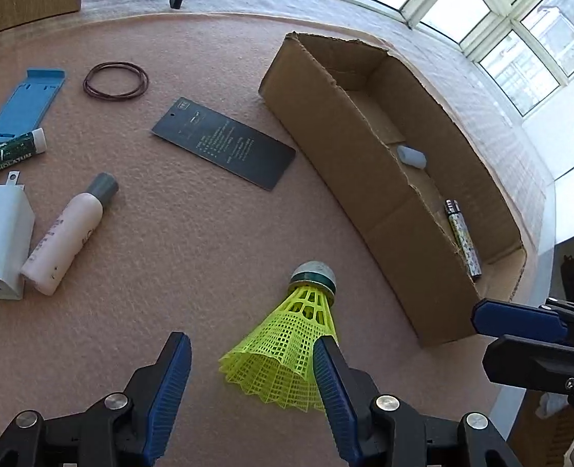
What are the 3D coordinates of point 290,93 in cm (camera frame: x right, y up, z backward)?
(0.5, 10.8, -22.9)

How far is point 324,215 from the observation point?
0.750 ft

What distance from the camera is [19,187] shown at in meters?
0.108

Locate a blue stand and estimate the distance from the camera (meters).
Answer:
(25,105), 0.154 meters

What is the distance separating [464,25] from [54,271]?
1699mm

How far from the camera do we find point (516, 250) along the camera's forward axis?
27.1 centimetres

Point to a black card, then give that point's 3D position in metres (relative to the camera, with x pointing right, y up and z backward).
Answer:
[225,144], at (-0.043, 0.064, -0.217)

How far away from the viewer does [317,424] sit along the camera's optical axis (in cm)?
15.7

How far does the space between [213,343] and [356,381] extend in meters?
0.090

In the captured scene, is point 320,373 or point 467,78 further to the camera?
point 467,78

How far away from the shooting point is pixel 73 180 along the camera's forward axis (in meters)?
0.155

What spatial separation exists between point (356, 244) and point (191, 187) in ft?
0.402

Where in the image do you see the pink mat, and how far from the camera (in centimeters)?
(198,241), 17.5 centimeters

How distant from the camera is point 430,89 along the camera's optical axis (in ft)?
1.657

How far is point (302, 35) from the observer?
222 mm

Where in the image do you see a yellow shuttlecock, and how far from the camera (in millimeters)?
[286,344], 132 millimeters

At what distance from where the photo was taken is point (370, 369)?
0.619 feet

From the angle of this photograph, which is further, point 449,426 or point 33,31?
point 33,31

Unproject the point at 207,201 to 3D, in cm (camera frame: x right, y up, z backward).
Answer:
(-4.9, 2.0, -19.0)

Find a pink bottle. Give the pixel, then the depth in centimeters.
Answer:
(65, 236), 12.3 centimeters

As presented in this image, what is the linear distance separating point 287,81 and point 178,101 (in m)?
0.084
